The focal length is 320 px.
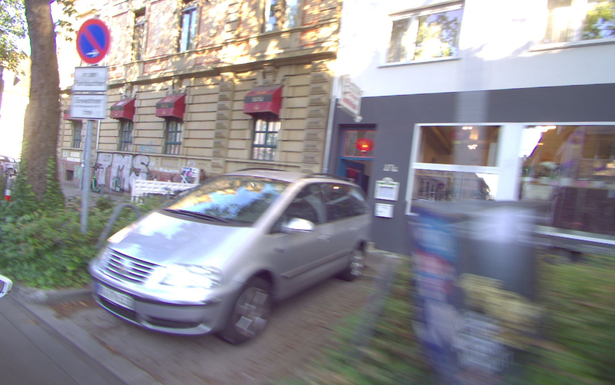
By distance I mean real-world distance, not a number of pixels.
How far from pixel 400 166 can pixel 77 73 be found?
21.6 ft

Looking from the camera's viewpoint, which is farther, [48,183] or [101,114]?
[48,183]

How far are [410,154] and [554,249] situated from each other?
6508 mm

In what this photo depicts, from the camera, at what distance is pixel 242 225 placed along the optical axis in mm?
3190

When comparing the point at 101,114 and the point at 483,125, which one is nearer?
the point at 483,125

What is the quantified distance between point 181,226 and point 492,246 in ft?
8.86

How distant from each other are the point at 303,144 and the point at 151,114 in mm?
8115

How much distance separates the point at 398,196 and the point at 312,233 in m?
4.89

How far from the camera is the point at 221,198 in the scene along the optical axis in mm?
3641

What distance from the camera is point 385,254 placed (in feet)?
25.7

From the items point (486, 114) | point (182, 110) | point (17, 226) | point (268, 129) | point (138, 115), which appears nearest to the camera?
point (486, 114)

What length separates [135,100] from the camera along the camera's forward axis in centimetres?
1413

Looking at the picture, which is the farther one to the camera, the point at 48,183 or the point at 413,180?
the point at 413,180

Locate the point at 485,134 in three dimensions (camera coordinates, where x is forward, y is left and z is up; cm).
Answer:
(162, -91, 33)

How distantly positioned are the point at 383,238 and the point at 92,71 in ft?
21.9

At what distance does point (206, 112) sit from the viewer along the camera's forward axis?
11.8m

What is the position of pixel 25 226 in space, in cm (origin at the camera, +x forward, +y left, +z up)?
(475, 427, -37)

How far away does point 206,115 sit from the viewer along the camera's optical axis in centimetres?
1171

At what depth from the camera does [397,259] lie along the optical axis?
24.0ft

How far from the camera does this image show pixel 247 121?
10.6 meters

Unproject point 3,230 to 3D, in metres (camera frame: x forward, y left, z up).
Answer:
(4.48, 4.33, -0.39)

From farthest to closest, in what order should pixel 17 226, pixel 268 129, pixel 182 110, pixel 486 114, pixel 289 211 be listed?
pixel 182 110
pixel 268 129
pixel 17 226
pixel 289 211
pixel 486 114

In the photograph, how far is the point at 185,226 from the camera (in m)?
3.09
